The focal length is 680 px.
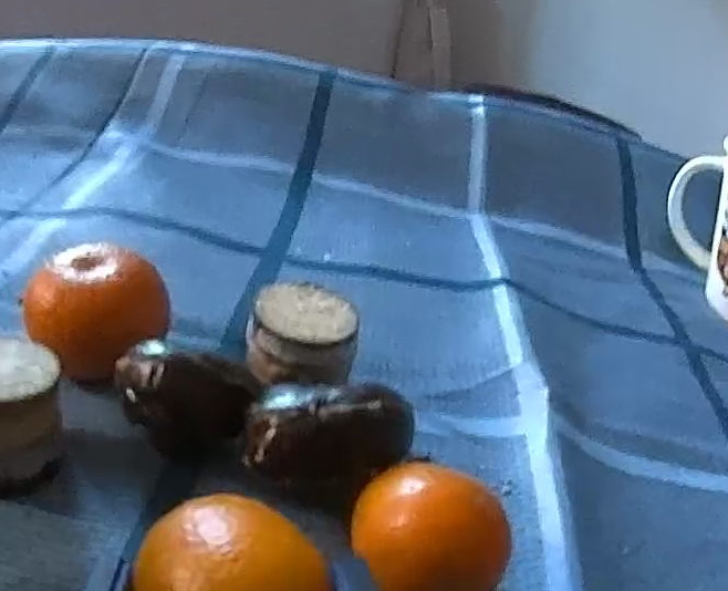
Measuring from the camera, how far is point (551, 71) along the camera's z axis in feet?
8.035

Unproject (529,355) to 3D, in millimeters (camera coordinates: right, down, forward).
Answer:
(61, 20, 243)

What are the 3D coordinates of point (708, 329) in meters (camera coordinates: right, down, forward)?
(0.189, 0.011, 0.336)

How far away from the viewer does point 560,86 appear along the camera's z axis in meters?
2.451

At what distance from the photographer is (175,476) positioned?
16.8 cm

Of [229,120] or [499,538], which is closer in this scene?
[499,538]

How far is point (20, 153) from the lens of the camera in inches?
14.72

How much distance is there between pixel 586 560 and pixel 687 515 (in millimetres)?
60

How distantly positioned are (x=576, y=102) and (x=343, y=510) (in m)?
2.538

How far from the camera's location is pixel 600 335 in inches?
11.61

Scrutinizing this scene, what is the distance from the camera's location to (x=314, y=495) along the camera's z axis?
0.167 m

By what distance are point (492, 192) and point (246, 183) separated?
15.0 centimetres

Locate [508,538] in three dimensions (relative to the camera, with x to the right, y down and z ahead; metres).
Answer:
(0.033, 0.051, 0.139)

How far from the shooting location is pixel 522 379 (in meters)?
0.232

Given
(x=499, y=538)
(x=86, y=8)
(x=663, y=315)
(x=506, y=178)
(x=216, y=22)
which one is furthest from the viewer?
(x=216, y=22)

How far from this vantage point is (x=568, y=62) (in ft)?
7.876

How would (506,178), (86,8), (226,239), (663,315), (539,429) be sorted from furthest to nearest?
(86,8) → (506,178) → (663,315) → (226,239) → (539,429)

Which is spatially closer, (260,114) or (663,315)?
(663,315)

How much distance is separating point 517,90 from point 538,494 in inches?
91.85

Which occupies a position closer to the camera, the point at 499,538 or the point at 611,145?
the point at 499,538

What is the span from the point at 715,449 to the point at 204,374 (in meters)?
0.195

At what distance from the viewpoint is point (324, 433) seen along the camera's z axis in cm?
15.4

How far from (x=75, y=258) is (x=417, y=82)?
242.1 centimetres
